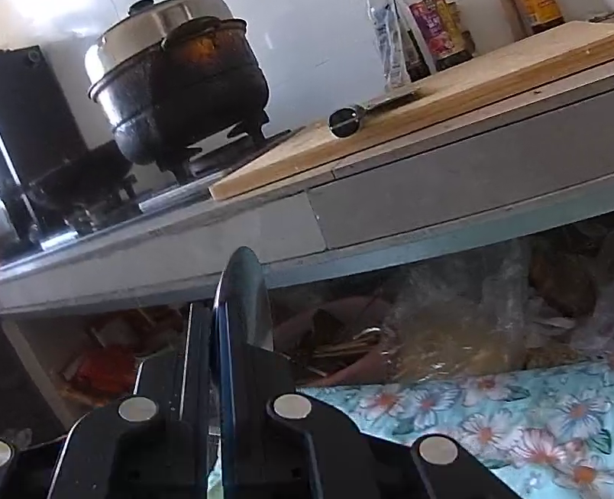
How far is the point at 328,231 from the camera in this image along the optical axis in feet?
1.334

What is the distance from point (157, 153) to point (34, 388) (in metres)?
0.890

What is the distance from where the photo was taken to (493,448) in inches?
15.27

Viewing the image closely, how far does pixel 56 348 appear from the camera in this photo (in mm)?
1058

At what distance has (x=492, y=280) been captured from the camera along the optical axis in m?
0.573

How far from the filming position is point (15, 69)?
1146mm

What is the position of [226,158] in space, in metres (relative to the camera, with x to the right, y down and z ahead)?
(-0.129, -0.147, 0.740)

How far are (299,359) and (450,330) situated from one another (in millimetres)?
278

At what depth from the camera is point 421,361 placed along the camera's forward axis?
2.033ft

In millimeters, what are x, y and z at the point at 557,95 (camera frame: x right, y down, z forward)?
(177, -97, 279)

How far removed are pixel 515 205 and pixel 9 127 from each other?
1.313m

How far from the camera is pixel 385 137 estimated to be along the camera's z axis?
372 mm

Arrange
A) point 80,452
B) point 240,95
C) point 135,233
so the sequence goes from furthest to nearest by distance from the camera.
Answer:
point 240,95 > point 135,233 > point 80,452

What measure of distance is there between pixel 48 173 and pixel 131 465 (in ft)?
3.090

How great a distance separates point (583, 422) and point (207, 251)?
16.36 inches

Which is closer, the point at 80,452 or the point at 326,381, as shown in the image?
the point at 80,452

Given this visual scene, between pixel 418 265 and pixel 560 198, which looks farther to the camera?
pixel 418 265

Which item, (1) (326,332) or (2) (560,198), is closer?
(2) (560,198)

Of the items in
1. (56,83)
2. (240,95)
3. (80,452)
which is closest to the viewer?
(80,452)

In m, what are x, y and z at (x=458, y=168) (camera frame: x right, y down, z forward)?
(0.114, -0.057, 0.334)

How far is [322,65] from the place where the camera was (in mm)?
920

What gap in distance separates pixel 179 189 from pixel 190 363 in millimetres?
623

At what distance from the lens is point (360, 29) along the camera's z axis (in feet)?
2.779
